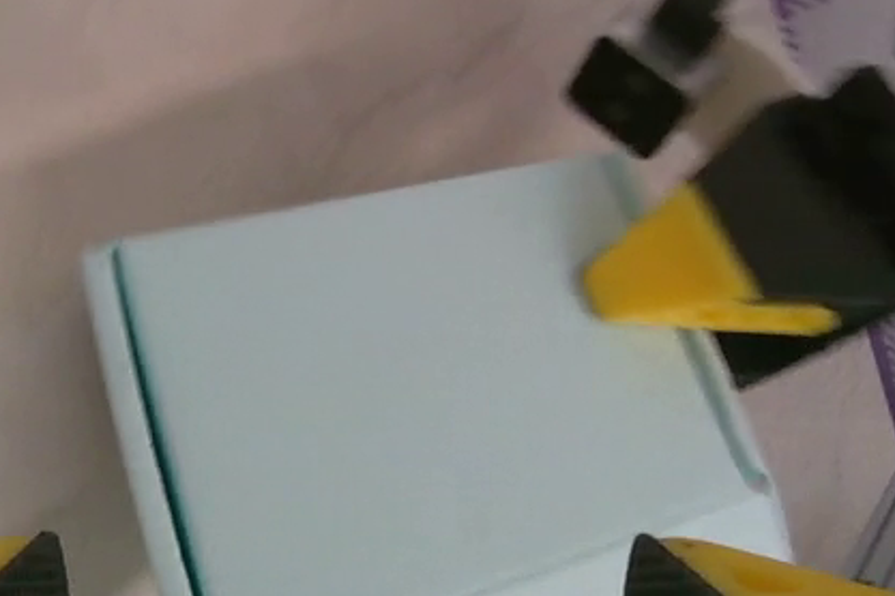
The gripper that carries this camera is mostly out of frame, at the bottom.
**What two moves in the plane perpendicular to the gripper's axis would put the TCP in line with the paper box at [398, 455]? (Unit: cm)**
1.3 right and 5.6 down

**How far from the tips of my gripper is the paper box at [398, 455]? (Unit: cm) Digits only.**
10.8

